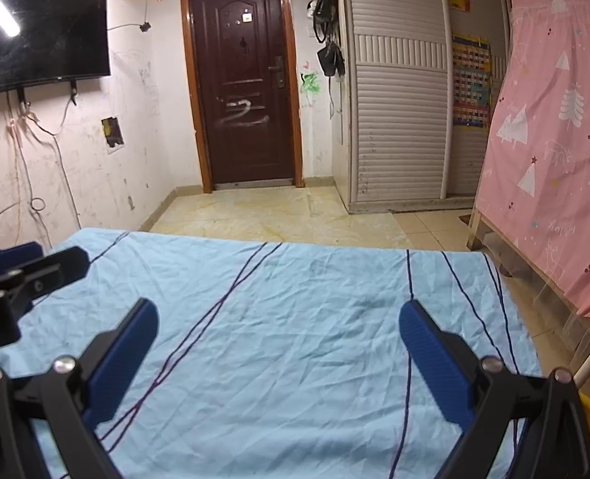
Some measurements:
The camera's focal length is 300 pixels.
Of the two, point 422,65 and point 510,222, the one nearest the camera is point 510,222.
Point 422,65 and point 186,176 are 2.2 metres apart.
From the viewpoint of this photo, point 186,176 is 2.5 metres away.
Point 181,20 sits 1.8 metres from the camera.
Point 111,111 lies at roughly 1.5 metres from the camera.
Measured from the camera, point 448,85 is 1.6 metres away.
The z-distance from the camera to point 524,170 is 1.1 metres.
